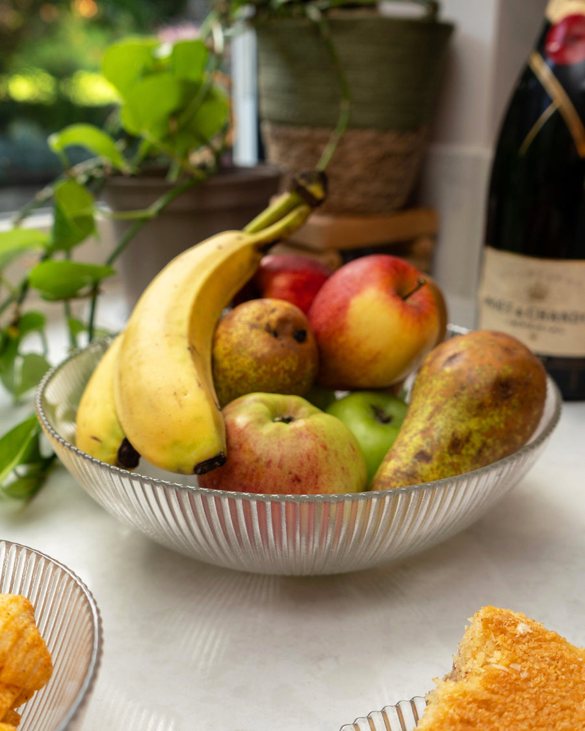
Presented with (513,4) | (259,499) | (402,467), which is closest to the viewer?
(259,499)

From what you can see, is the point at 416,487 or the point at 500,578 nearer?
the point at 416,487

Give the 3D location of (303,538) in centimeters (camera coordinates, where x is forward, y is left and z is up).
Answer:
(29, 0, -7)

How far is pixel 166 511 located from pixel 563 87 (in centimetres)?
49

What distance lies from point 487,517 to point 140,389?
22 cm

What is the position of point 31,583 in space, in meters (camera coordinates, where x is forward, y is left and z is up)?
(0.26, 0.10, -0.08)

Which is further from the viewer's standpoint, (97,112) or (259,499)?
(97,112)

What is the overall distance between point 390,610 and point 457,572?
5cm

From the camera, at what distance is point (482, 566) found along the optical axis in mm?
365

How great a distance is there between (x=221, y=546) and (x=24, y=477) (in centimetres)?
19

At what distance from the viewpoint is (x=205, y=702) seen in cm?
27

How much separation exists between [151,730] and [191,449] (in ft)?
0.36

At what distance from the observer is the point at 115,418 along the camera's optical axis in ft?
1.17

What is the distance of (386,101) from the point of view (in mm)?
710

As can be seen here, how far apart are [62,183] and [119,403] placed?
0.91 feet

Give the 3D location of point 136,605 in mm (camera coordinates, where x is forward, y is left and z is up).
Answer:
(333, 76, -118)

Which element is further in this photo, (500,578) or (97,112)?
(97,112)

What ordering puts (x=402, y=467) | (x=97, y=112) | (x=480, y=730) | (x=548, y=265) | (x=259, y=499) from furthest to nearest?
(x=97, y=112) > (x=548, y=265) > (x=402, y=467) > (x=259, y=499) > (x=480, y=730)

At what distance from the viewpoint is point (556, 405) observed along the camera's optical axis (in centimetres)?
39

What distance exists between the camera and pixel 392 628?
0.32m

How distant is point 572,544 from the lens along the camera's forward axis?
387 mm

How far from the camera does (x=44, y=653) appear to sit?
220 mm

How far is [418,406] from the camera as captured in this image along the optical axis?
1.21ft
